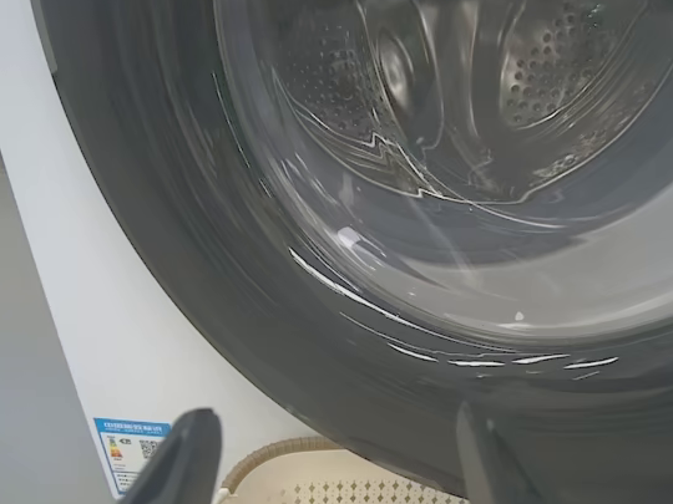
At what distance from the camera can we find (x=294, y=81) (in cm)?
39.5

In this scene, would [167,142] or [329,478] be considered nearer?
[167,142]

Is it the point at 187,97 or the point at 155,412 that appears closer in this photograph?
the point at 187,97

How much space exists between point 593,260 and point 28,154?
379 millimetres

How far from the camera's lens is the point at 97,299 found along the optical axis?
0.46 metres

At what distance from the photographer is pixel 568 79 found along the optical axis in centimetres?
40.8

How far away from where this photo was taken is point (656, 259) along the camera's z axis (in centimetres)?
41.9

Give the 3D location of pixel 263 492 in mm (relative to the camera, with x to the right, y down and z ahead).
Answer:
(-61, 200, 497)

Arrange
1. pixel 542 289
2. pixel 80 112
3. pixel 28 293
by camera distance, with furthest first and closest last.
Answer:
1. pixel 28 293
2. pixel 542 289
3. pixel 80 112

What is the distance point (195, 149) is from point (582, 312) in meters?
0.28

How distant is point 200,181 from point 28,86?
11.8 centimetres

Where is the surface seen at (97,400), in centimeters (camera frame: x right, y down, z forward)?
(-20.2, 12.6, 51.5)

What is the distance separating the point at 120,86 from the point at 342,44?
0.14 metres

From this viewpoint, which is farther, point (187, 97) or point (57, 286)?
point (57, 286)

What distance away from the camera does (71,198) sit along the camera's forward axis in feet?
1.36

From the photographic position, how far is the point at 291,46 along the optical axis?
384 mm

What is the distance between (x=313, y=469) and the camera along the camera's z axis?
51.1cm

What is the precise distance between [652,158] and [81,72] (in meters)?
0.34

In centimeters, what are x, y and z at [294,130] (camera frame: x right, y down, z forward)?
(-2.7, -7.5, 40.0)

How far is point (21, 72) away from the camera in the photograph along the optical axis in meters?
0.38

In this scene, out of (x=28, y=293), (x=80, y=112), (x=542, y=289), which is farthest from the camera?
(x=28, y=293)

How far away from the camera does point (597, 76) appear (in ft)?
1.32

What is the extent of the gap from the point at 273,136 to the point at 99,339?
8.58 inches
